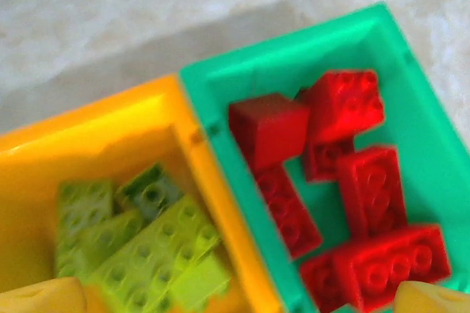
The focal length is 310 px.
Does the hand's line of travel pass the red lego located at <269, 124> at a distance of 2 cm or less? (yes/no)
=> no
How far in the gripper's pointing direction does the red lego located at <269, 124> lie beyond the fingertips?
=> 9.9 cm
